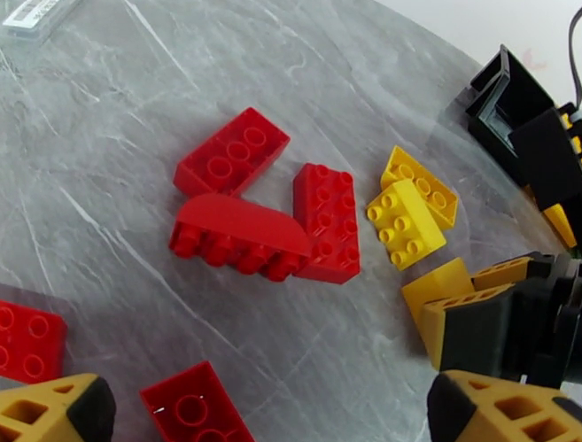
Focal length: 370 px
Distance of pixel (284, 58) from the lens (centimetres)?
It's 28.9 cm away.
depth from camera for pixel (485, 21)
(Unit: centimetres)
Around 45.8 cm.
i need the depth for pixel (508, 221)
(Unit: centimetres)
It's roughly 32.6 cm from the lens.
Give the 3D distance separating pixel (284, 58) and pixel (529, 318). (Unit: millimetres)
Close to 261 mm.
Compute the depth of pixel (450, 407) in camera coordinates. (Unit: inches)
I'd estimate 3.2 in.
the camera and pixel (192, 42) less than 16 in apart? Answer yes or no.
yes
